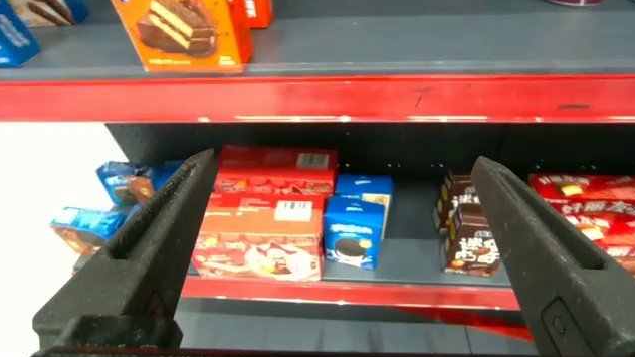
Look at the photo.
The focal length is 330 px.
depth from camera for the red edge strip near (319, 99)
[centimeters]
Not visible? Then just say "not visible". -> 30.8
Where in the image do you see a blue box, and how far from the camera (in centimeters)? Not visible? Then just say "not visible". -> (355, 229), 53.0 centimetres
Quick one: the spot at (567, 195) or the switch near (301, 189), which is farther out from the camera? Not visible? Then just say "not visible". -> not visible
